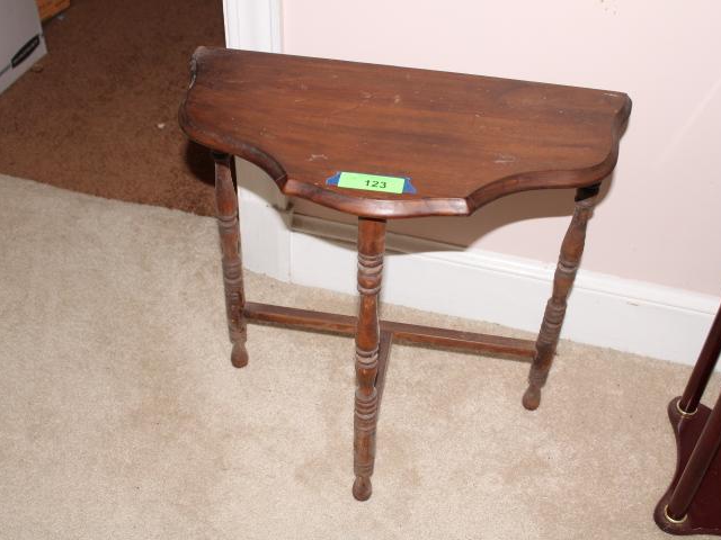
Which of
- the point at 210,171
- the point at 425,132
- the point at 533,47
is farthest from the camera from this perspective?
the point at 210,171

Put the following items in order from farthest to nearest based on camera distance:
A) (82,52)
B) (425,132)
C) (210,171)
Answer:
(82,52)
(210,171)
(425,132)

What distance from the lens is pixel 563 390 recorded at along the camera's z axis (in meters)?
1.84

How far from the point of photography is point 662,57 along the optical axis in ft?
4.98

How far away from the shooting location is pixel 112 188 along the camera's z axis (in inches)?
90.3

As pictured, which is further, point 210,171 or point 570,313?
point 210,171

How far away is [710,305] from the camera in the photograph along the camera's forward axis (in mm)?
1798

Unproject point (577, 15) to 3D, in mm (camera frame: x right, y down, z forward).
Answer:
(374, -440, 1515)

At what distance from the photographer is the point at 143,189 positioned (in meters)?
2.30

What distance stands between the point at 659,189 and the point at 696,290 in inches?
10.4

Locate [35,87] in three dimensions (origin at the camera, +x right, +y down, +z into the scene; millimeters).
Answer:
(-977, -550, 2652)

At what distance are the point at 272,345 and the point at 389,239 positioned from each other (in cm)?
34

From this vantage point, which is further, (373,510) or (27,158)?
(27,158)

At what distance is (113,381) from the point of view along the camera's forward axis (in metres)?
1.82

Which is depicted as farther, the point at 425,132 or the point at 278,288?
the point at 278,288

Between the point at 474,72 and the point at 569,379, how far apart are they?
68 centimetres

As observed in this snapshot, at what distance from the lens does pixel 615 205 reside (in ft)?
5.65

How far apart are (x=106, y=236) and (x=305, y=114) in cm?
96

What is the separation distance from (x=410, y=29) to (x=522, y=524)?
36.7 inches

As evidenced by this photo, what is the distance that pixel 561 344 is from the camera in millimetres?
1931

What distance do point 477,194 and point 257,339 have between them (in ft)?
2.76

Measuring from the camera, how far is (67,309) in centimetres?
197

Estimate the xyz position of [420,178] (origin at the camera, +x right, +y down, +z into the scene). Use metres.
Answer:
(0.09, -0.13, 1.24)
